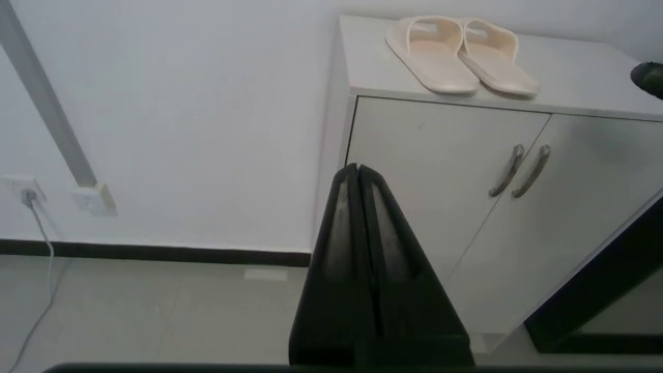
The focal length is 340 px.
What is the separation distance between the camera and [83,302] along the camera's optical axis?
0.766 metres

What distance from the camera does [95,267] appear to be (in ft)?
2.689

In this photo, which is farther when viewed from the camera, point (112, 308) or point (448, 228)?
point (112, 308)

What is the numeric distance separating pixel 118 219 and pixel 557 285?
35.54 inches

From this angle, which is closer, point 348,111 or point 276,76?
point 348,111

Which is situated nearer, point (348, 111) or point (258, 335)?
point (348, 111)

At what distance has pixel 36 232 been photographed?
0.771 meters

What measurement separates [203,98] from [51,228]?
52.5cm

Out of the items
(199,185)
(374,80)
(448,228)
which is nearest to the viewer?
(374,80)

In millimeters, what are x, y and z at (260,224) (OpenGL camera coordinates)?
(-159, -79, -790)

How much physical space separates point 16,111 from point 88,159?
12.7cm

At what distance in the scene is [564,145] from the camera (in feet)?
1.254

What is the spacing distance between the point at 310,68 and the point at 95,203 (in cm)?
52.6

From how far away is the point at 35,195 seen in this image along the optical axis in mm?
699

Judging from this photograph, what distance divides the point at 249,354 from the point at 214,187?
380mm

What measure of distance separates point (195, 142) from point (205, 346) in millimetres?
450

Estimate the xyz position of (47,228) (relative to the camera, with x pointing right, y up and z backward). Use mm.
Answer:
(-646, -88, -766)

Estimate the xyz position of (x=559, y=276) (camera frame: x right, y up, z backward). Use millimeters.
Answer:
(397, -147, -568)

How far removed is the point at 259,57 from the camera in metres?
0.535

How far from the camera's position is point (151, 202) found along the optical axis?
2.387 ft

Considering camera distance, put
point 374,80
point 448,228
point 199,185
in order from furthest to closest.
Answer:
point 199,185 > point 448,228 > point 374,80

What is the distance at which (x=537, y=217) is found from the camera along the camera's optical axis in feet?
1.520

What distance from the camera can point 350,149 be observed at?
0.362m
